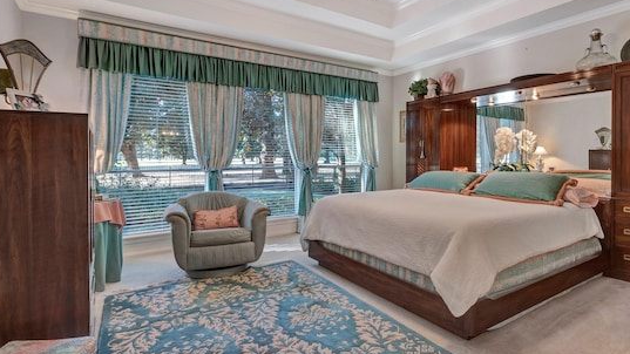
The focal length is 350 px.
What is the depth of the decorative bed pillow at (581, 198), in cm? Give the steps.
Edges: (565, 190), (597, 203)
Physical span ≈ 32.4 cm
Span in pixels = √((597 − 565)² + (203 − 190)²) = 35 px
Depth = focal length × physical span ÷ span in pixels = 350 × 32.4 ÷ 35 = 324.0 cm
